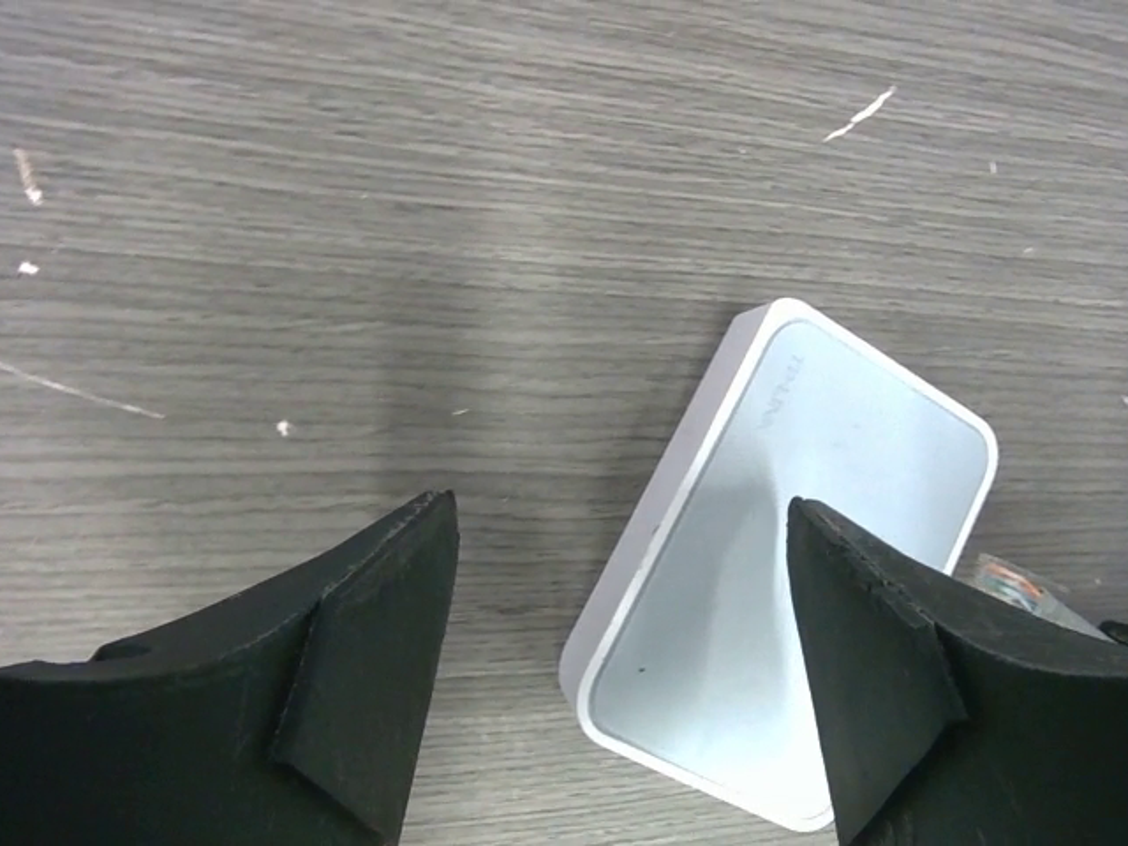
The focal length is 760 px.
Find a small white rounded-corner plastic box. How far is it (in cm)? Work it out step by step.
Pixel: (816, 423)
Opposite edges: (676, 778), (880, 355)
Size in pixels = √((880 - 676)² + (778 - 355)²) = 470 px
True size ≈ 10.2 cm
Depth = focal length · true size / size in pixels = 760 · 10.2 / 470 = 16.5 cm
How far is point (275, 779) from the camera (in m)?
0.075
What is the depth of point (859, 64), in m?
0.196
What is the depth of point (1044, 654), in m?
0.071
